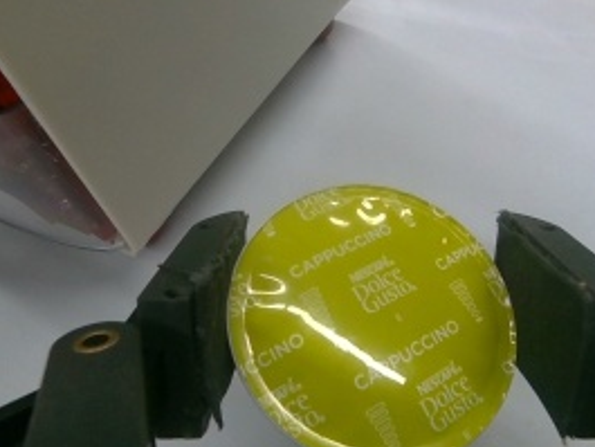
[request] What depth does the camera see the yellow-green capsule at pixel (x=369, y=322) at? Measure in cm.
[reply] 8.3 centimetres
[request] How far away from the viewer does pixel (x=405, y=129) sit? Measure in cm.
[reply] 20.0 centimetres
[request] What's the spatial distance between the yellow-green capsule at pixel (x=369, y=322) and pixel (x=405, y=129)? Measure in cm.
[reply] 13.4 centimetres
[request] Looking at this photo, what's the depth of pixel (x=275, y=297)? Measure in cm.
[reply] 8.5 centimetres
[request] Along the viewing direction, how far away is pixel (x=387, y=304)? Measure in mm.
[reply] 84 millimetres
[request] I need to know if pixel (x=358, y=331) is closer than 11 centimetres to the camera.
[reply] yep
